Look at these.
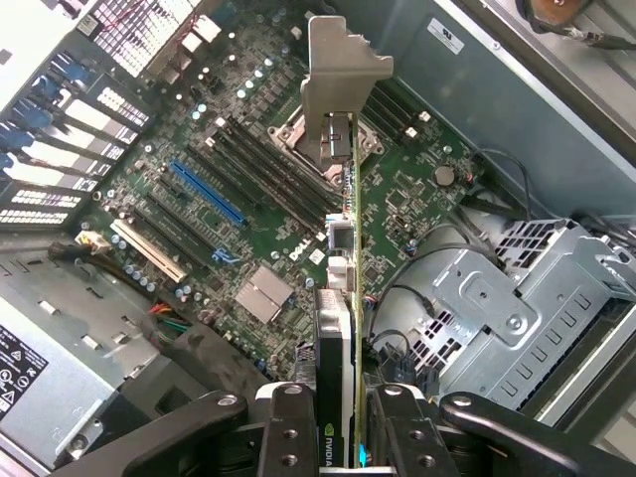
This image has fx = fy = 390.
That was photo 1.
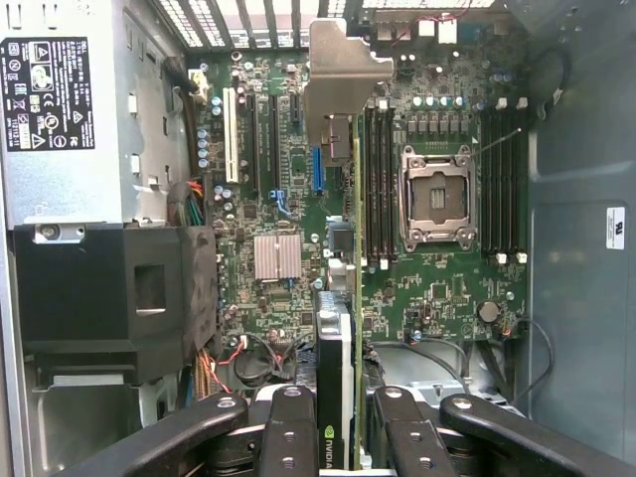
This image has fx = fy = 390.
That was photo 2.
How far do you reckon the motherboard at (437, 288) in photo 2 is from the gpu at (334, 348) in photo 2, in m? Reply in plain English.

As the crow flies, the motherboard at (437, 288) in photo 2 to the gpu at (334, 348) in photo 2 is 0.295m.

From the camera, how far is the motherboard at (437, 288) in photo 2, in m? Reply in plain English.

The distance from the camera to the motherboard at (437, 288) in photo 2 is 0.389m.

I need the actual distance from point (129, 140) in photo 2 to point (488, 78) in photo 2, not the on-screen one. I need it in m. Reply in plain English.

As the crow flies, point (129, 140) in photo 2 to point (488, 78) in photo 2 is 0.329m.

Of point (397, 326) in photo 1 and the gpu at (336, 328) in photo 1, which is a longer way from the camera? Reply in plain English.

Depth comparison of point (397, 326) in photo 1 and the gpu at (336, 328) in photo 1: the farther is point (397, 326) in photo 1.

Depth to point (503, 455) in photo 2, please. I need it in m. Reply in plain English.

The distance between the lens and point (503, 455) in photo 2 is 0.090m.

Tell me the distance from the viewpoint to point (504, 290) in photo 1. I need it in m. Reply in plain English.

The camera sees point (504, 290) in photo 1 at a depth of 0.321m.

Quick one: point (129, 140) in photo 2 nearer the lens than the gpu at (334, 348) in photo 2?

no

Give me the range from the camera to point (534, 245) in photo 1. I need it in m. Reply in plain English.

The distance from the camera to point (534, 245) in photo 1 is 0.348m.

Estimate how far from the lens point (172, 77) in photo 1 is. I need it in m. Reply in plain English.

The camera sees point (172, 77) in photo 1 at a depth of 0.374m.

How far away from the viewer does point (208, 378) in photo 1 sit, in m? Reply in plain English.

The camera is separated from point (208, 378) in photo 1 by 0.296m.

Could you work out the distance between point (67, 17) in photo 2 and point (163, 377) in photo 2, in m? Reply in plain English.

The segment joining point (67, 17) in photo 2 and point (163, 377) in photo 2 has a length of 0.236m.

